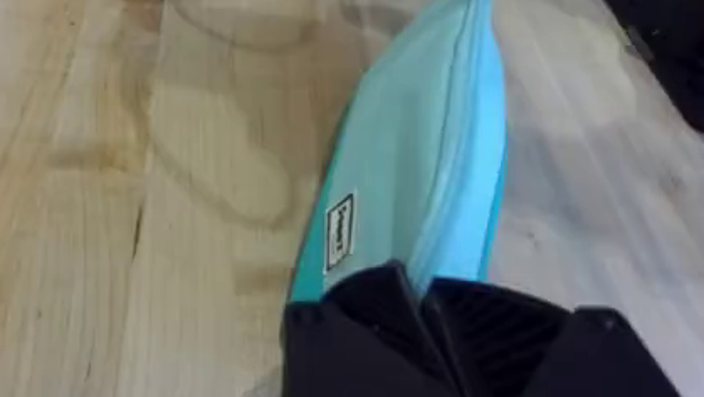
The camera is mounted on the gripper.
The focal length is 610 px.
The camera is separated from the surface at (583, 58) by 0.505 m.
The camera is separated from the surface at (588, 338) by 0.131 m.
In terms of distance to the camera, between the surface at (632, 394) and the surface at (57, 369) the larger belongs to the surface at (57, 369).
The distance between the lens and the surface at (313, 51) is 0.405 m.
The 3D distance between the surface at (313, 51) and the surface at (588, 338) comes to 0.310 m.
